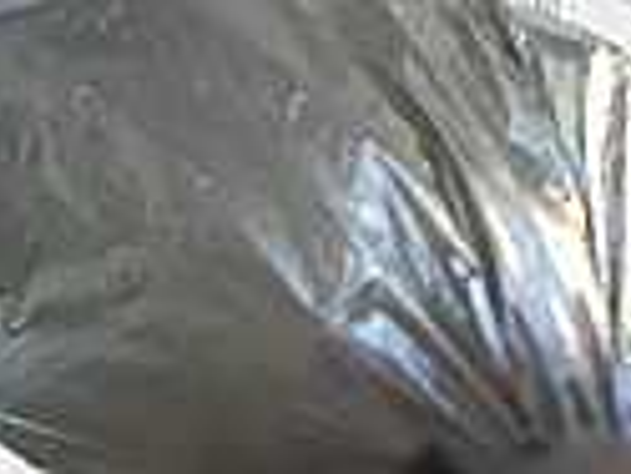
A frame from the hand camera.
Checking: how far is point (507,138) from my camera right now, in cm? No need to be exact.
13
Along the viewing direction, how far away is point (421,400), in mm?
121
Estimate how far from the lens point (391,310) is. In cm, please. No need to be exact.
12
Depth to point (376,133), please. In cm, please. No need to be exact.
13
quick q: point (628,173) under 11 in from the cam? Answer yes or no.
Yes
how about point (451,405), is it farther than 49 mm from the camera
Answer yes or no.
Yes
